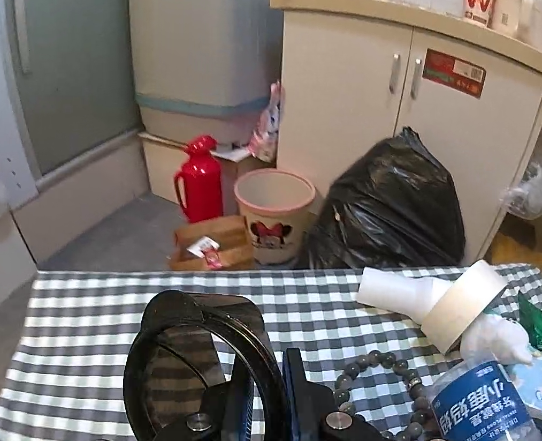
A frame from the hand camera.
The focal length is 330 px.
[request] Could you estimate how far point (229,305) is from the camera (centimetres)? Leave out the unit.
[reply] 10.7
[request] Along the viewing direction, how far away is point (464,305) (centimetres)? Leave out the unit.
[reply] 19.9
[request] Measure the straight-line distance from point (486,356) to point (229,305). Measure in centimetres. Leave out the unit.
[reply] 18.4
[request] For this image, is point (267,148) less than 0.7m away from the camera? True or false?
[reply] False
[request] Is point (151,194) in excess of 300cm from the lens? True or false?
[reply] False
